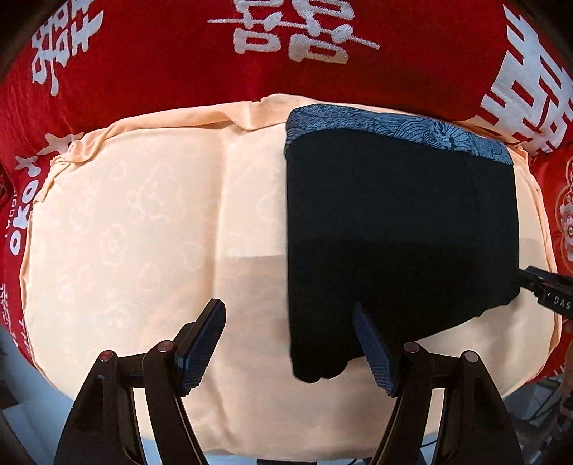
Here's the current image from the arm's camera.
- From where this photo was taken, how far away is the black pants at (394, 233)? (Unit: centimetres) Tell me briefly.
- About 13.7 centimeters.
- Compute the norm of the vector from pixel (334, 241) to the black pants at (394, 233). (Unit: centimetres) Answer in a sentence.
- They're about 4.3 centimeters apart.
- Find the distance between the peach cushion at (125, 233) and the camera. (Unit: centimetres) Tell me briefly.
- 21.1 centimeters or so.
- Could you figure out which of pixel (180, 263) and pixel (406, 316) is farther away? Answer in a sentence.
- The more distant is pixel (180, 263).
